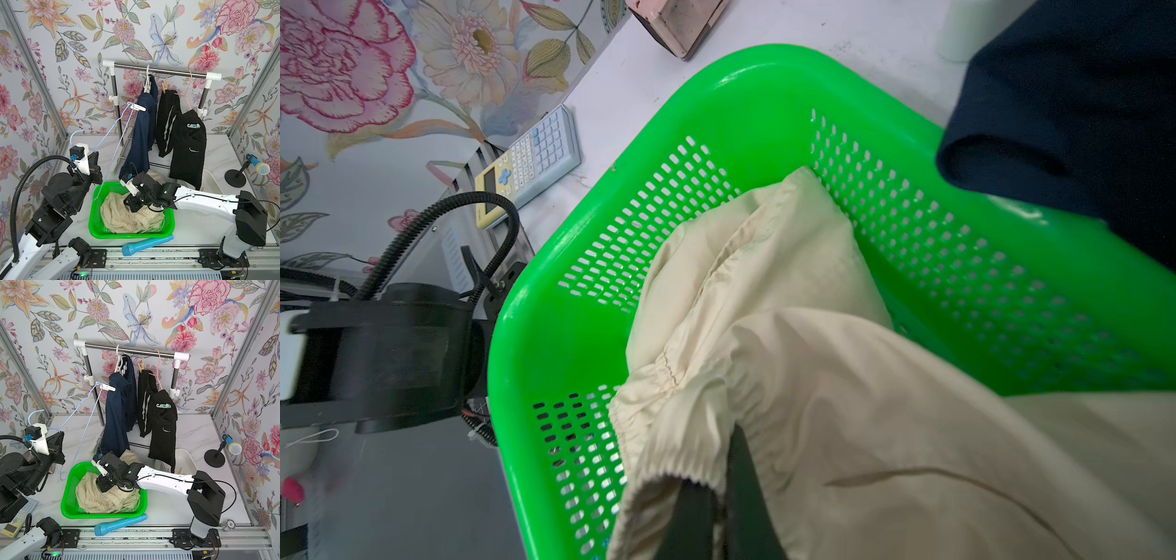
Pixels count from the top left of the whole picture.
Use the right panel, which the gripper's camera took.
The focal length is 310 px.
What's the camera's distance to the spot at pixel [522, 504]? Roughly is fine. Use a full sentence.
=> The distance from the camera to the spot at pixel [522, 504] comes out to 165 millimeters.
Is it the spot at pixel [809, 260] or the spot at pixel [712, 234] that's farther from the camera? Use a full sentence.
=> Ranking the spot at pixel [809, 260] and the spot at pixel [712, 234] by depth, the farther comes out as the spot at pixel [712, 234].
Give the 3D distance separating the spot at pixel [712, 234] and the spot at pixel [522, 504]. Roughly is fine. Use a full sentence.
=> distance from the spot at pixel [712, 234] to the spot at pixel [522, 504] is roughly 174 millimeters
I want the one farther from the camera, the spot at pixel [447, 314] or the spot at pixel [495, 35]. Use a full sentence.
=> Looking at the spot at pixel [447, 314] and the spot at pixel [495, 35], the one further back is the spot at pixel [495, 35].
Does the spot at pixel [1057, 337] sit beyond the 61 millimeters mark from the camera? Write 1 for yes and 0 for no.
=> 1
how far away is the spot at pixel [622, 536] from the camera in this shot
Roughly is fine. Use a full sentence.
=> The image puts the spot at pixel [622, 536] at a depth of 77 millimeters.
